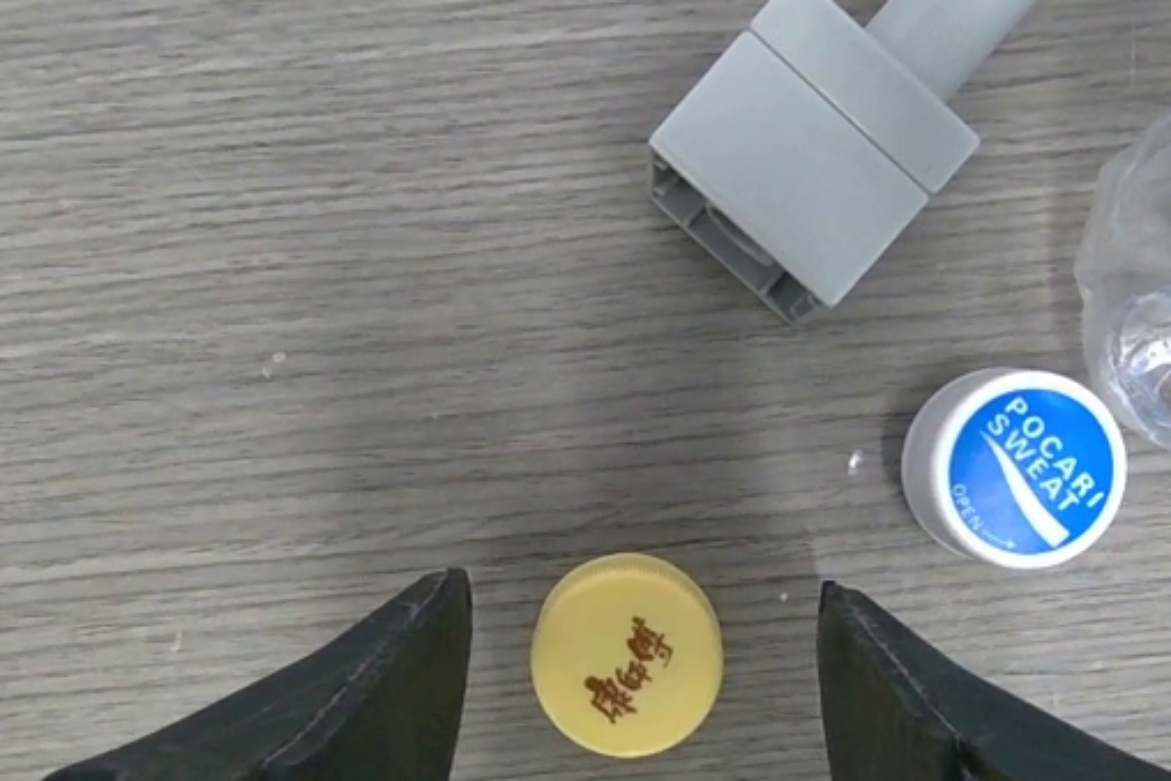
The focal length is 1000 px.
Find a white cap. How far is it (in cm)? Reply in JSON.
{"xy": [1013, 466], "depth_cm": 14.5}
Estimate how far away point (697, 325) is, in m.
0.158
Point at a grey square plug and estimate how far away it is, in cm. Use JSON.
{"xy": [810, 141], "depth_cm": 12.4}
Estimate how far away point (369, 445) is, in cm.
15.9
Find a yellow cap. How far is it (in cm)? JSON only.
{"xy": [625, 662], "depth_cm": 14.9}
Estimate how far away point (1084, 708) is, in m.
0.163
